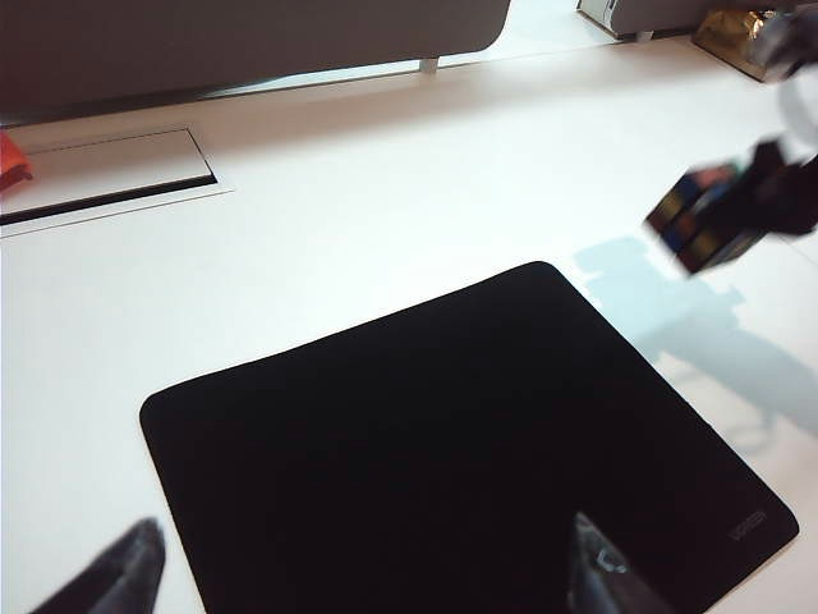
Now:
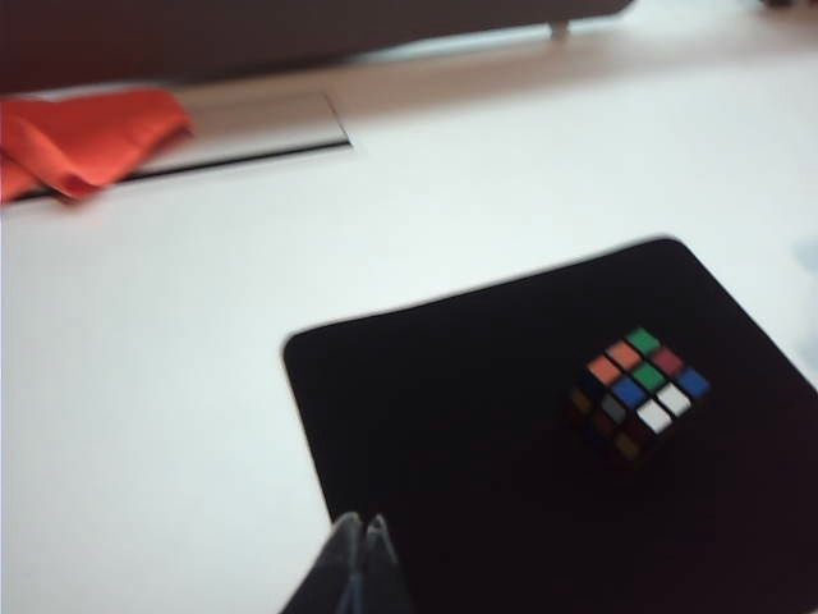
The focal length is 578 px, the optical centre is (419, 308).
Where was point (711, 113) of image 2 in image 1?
[576, 141]
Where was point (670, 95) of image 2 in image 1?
[538, 124]
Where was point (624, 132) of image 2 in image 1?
[496, 162]
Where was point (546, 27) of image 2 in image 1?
[417, 62]
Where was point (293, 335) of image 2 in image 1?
[151, 396]
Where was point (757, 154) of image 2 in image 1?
[618, 178]
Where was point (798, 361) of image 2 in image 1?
[664, 377]
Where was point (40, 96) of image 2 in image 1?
out of view
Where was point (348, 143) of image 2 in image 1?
[215, 182]
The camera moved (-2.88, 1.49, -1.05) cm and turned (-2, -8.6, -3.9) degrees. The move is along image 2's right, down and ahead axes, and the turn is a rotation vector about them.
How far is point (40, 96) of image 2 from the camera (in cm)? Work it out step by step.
In image 1: out of view, so can't triangulate
Depth by eye ≈ 56.0 cm
